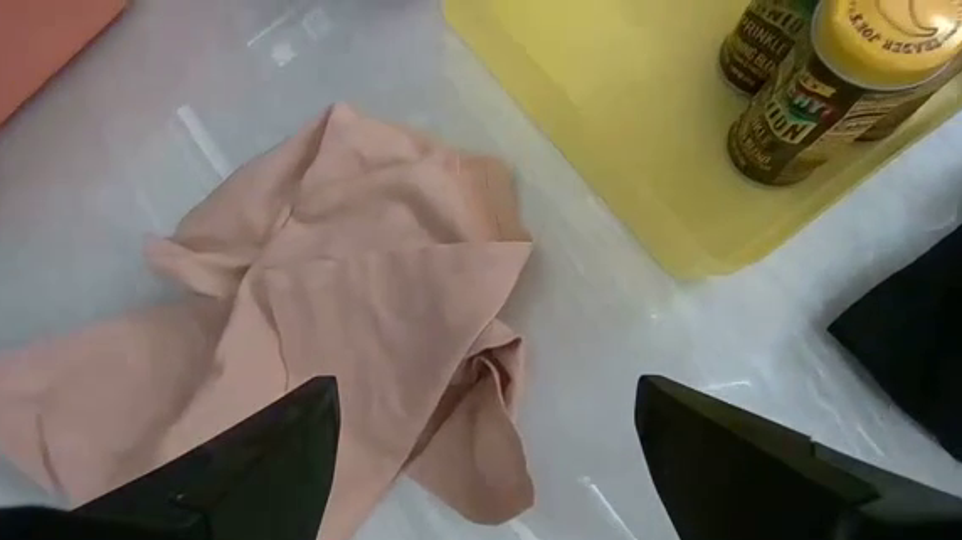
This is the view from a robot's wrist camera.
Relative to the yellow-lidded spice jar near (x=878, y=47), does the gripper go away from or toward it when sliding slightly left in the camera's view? away from
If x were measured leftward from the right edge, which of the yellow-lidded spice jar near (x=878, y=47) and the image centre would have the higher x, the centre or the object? the centre
